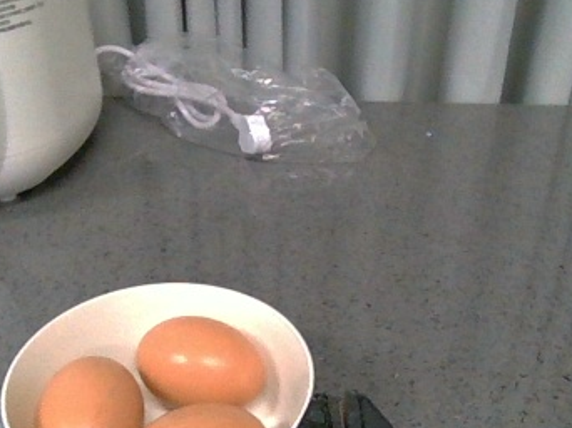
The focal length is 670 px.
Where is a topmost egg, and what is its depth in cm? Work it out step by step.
Location: (194, 360)
Edge pixels: (137, 361), (263, 361)
Apparent size = 263 − 137 = 126 px
Physical size ≈ 5.4 cm
Depth = focal length × physical size ÷ apparent size = 670 × 5.4 ÷ 126 = 28.7 cm
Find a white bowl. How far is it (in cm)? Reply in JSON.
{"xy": [109, 323], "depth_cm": 29.8}
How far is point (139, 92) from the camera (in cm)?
62.4
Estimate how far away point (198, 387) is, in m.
0.276
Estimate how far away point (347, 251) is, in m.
0.427
